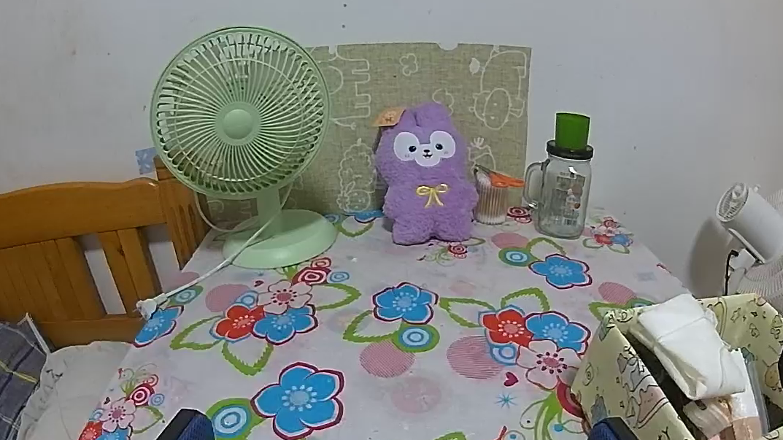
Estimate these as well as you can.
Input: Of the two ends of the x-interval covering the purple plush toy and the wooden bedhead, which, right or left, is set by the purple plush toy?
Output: right
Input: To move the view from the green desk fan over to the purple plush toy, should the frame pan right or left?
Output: right
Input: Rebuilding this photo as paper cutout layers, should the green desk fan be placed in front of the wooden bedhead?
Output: yes
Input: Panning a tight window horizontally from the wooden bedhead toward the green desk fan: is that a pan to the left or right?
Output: right
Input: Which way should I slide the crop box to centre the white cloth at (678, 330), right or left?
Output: right
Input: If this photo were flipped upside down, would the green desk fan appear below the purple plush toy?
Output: yes
